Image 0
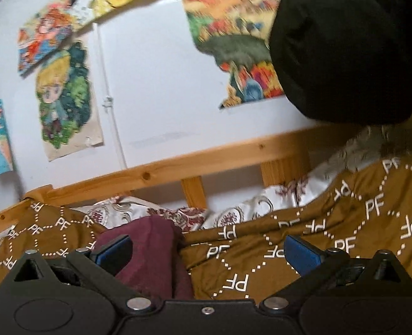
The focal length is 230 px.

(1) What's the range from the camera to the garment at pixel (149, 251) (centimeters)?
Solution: Approx. 33.9 cm
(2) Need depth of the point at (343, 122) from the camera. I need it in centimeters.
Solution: Approx. 31.2 cm
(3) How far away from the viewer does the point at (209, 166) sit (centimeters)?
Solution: Approx. 56.0 cm
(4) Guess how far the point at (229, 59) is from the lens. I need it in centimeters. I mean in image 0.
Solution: Approx. 57.1 cm
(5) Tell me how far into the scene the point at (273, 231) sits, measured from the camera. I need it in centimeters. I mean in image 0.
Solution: Approx. 35.3 cm
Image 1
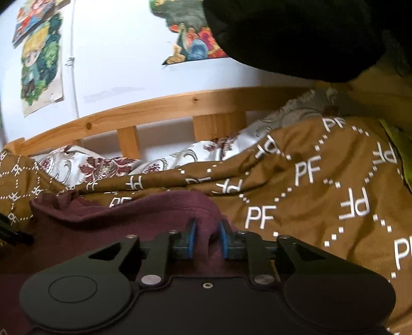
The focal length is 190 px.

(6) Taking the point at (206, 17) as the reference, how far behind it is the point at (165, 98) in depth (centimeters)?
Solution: Approx. 20.7 cm
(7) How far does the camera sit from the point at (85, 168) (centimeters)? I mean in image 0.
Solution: Approx. 69.5 cm
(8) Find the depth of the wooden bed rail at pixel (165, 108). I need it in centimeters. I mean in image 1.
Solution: Approx. 41.8 cm
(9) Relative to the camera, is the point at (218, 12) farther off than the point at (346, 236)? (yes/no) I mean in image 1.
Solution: Yes
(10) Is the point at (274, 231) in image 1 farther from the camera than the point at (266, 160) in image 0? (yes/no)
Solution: No
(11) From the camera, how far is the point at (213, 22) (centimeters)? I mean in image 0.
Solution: Approx. 55.3 cm
